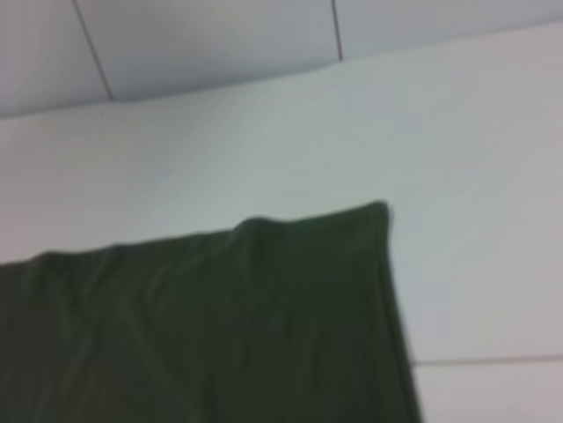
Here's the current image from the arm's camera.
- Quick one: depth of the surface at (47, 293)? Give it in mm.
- 467 mm.
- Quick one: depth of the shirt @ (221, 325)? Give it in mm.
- 385 mm.
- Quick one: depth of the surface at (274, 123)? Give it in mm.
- 682 mm.
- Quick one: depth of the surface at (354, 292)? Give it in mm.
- 384 mm.
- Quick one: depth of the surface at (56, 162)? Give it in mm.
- 730 mm.
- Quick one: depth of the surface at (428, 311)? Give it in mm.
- 354 mm.
